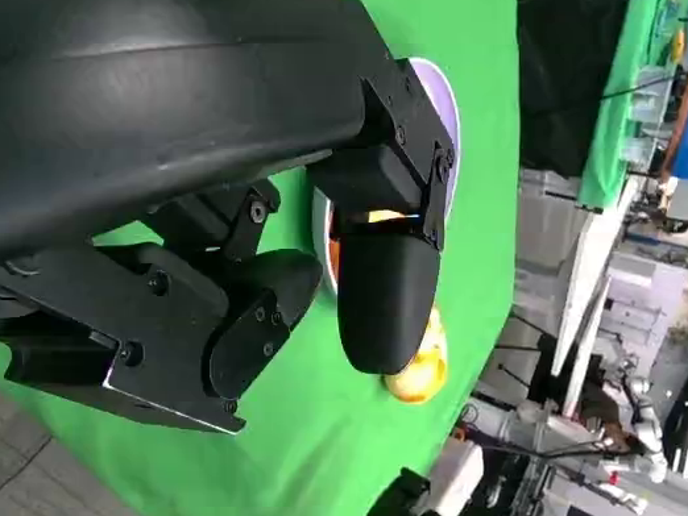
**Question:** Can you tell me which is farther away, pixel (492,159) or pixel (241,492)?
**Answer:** Pixel (492,159)

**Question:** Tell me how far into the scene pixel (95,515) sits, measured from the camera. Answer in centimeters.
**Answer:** 117.0 cm

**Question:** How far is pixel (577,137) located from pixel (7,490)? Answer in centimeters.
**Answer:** 131.2 cm

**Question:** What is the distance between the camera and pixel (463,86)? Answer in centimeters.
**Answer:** 50.6 cm

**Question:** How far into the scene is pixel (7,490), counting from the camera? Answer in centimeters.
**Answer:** 98.8 cm

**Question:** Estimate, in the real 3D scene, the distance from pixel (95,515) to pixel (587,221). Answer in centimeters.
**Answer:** 135.8 cm

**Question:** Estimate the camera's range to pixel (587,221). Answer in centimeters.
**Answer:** 128.1 cm

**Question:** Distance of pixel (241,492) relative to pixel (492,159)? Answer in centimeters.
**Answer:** 46.9 cm

